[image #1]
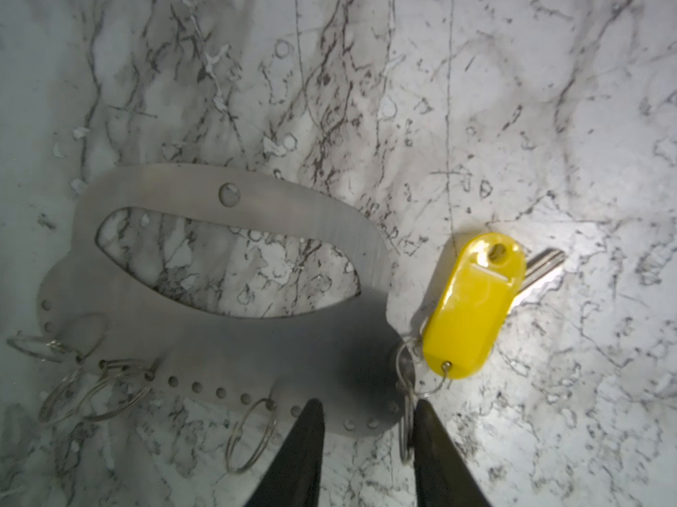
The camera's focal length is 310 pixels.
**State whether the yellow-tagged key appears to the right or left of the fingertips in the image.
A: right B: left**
A

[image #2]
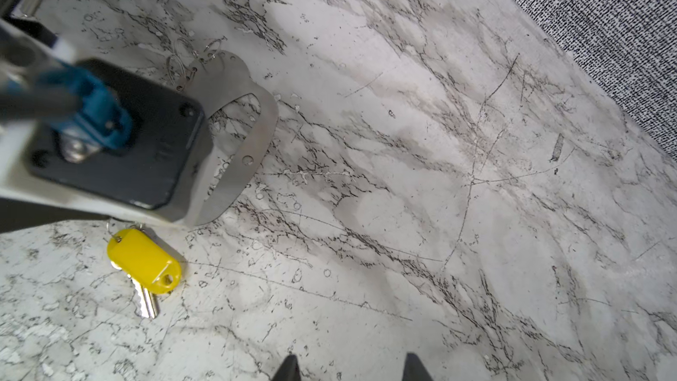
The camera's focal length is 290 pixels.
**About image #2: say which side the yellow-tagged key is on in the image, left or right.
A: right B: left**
B

